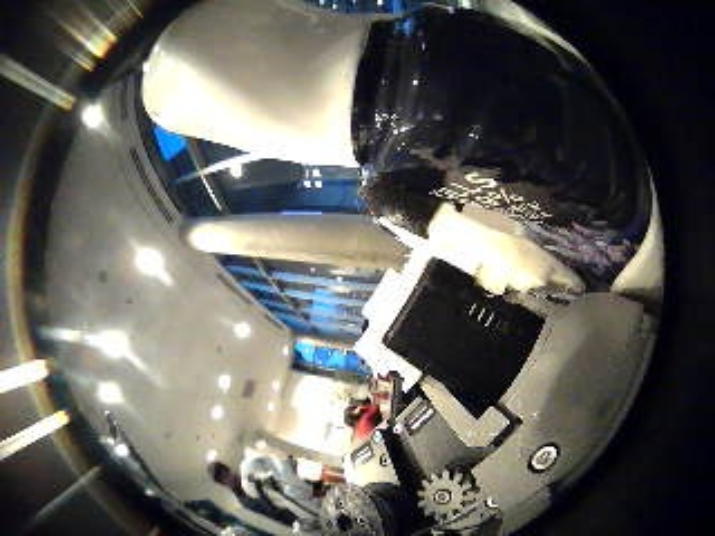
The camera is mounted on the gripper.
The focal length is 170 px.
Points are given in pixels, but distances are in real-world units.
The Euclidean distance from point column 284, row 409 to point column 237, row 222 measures 697cm.
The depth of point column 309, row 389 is 557cm.
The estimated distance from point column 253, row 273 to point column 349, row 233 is 349cm.
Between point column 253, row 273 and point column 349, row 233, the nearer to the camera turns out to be point column 349, row 233.
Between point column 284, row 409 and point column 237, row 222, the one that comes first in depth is point column 237, row 222.
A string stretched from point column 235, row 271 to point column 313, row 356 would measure 482cm.
